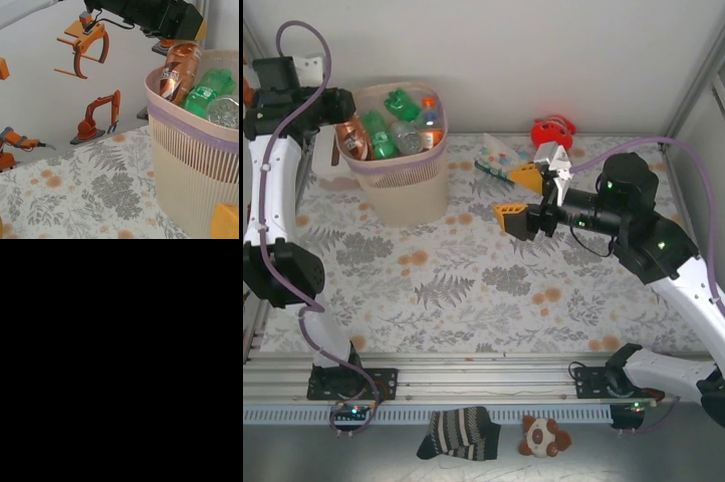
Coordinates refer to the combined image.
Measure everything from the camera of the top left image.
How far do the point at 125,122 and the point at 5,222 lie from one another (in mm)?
498

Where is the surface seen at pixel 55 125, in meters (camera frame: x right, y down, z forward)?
(-0.197, 0.017, 0.826)

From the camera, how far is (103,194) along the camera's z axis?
0.652 meters

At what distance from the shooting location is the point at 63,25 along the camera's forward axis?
27.08 inches

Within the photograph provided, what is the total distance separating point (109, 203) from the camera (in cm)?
62.8

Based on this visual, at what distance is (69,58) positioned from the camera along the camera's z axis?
740 mm

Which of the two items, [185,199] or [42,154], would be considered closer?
[185,199]

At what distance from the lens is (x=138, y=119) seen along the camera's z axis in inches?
37.76

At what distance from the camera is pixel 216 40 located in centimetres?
87.5

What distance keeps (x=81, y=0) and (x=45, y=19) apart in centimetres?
10.4

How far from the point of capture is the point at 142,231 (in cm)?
56.3

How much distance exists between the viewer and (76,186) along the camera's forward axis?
67.6cm

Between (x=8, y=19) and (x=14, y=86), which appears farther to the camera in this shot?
(x=14, y=86)

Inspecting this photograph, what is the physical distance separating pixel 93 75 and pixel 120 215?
15.93 inches

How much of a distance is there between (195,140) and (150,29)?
0.190m

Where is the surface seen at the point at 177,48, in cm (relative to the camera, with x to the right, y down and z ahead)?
(9.9, -12.2, 46.6)

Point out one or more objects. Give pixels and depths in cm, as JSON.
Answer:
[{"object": "brown bottle", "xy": [176, 72], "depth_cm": 45.8}]

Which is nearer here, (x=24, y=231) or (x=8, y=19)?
(x=8, y=19)
